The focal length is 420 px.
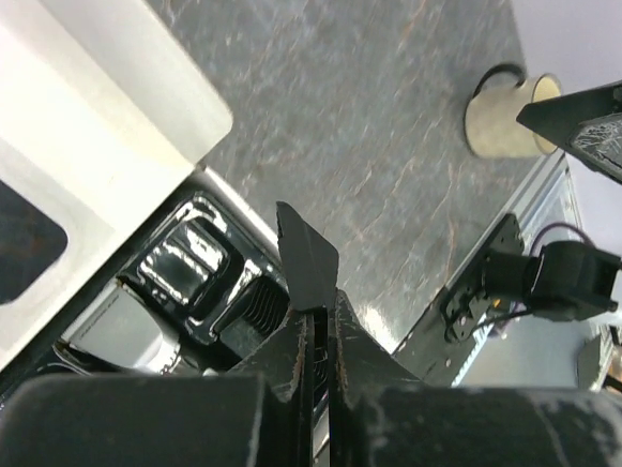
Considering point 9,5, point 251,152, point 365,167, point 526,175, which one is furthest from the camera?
point 526,175

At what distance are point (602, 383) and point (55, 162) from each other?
108.3 centimetres

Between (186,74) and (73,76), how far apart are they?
60 millimetres

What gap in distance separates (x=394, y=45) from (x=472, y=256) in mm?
279

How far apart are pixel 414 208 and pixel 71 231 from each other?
0.346 meters

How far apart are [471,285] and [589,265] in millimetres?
133

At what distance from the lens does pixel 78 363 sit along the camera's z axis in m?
0.225

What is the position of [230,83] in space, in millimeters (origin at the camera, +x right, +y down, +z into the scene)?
(-60, -113, 320)

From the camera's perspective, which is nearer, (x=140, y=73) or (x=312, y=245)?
(x=312, y=245)

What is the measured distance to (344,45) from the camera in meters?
0.386

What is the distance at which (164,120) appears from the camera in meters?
0.222

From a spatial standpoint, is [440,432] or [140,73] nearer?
[440,432]

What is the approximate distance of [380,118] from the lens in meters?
0.421

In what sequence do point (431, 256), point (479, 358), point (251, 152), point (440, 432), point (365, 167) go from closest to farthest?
point (440, 432) → point (251, 152) → point (365, 167) → point (431, 256) → point (479, 358)

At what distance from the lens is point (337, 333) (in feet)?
0.320

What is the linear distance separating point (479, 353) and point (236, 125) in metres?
0.446

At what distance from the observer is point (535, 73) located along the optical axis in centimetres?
64.1

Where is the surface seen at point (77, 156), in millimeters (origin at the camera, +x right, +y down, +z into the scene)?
(-113, -37, 207)

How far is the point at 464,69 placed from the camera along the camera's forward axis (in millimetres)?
504

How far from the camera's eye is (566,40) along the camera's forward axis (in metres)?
0.587

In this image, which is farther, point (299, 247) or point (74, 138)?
point (74, 138)

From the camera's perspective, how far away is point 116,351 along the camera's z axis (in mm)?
240

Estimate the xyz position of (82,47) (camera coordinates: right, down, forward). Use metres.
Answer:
(-0.108, -0.088, 0.204)
